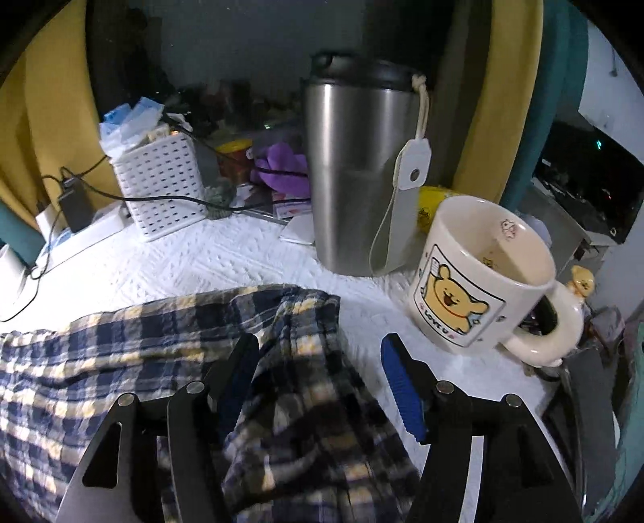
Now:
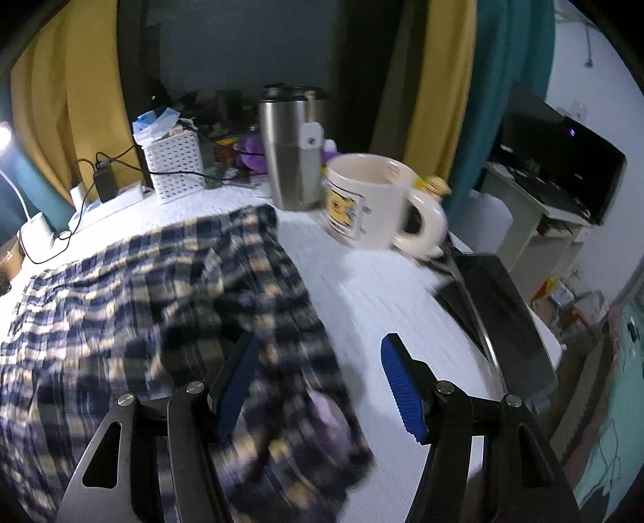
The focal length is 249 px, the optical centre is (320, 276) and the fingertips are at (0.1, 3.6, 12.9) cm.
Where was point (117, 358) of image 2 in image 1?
out of view
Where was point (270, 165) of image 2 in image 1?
[319, 199]
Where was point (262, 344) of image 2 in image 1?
out of view
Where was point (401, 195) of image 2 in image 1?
[542, 294]
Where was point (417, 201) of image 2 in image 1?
[560, 303]
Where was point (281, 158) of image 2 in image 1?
[340, 190]
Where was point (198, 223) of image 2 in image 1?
[198, 306]
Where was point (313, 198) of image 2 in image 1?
[398, 264]
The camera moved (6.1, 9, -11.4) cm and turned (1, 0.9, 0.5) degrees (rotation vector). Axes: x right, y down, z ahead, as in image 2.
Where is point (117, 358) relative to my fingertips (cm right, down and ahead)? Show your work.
Match in image 1: out of view, so can't triangulate
Depth ≈ 14.1 cm
Right of the camera ≈ -16.2 cm
Down from the camera ≈ 6.6 cm
From the fingertips = (right, down, depth) - fingertips = (-16.2, 6.6, 14.1) - (0.1, 3.6, 12.9) = (-16.3, 3.0, 1.2) cm
Would closing now pinch that exact spot? no
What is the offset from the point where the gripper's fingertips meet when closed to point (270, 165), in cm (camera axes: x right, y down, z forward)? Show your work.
Match in image 1: (319, 199)
Lens distortion: too large to triangulate
Depth ≈ 29.0 cm
Right of the camera ≈ -6.3 cm
Down from the camera ≈ -14.1 cm
From the fingertips = (right, down, depth) - fingertips = (-6.3, -14.1, 29.0) - (0.1, 3.6, 12.9) = (-6.4, -17.7, 16.1) cm
Would closing now pinch that exact spot? no
